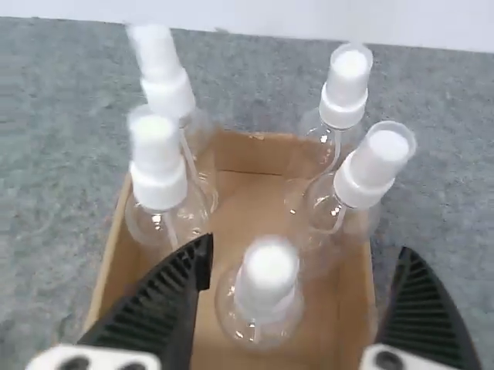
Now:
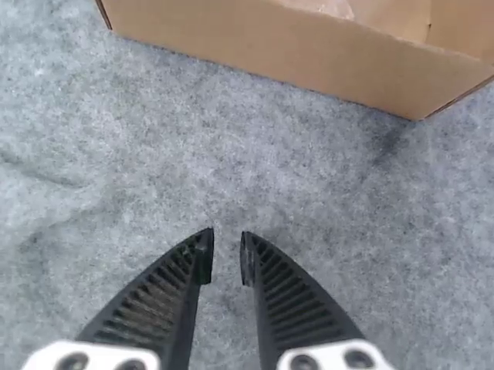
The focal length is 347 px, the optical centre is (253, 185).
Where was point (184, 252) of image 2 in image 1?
on the gripper
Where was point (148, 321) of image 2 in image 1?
on the gripper
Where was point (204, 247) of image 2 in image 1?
on the gripper
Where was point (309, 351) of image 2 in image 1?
on the gripper
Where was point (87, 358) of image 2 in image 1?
on the gripper
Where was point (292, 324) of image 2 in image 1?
on the gripper
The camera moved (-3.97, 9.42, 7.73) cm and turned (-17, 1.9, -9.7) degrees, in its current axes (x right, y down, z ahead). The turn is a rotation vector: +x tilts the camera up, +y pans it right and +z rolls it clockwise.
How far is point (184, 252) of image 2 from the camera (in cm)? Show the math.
Match in image 1: it moves with the camera, so can't triangulate
Depth: about 11.6 cm
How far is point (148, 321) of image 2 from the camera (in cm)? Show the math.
Match in image 1: it moves with the camera, so can't triangulate
Depth: about 8.7 cm
